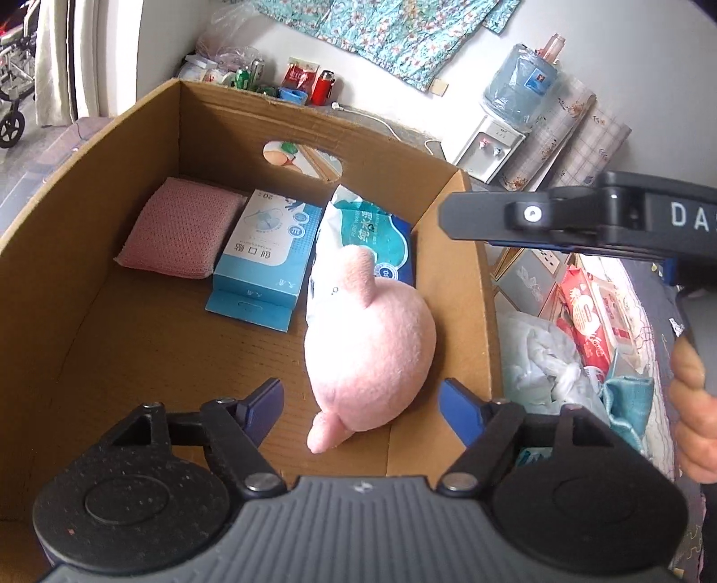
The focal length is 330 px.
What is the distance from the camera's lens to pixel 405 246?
293 mm

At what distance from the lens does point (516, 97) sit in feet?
3.911

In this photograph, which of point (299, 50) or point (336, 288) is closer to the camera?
point (336, 288)

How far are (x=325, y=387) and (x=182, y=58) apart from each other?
67.10 inches

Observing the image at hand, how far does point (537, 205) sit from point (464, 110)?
1735 millimetres

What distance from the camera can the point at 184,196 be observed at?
26.1 cm

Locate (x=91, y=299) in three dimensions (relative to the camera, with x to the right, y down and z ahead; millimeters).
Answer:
(-219, -5, 206)

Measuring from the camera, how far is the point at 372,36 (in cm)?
119.8

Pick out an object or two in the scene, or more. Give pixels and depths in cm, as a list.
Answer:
- pink sponge (179, 228): 24.3 cm
- wipes pack (372, 232): 28.6 cm
- blue carton (264, 255): 26.1 cm
- pink toy (372, 345): 16.9 cm

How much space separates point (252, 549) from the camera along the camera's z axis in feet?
0.131

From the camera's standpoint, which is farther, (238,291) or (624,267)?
(624,267)

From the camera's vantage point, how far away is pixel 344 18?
1.120m

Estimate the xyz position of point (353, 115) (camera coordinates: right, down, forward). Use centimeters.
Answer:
(-4.1, -96.4, 150.7)

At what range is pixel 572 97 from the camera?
1.182 m

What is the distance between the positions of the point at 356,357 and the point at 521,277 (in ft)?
1.186

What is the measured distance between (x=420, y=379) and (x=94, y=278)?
256 mm

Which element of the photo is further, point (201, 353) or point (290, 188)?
point (290, 188)

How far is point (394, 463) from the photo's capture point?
8.45 inches
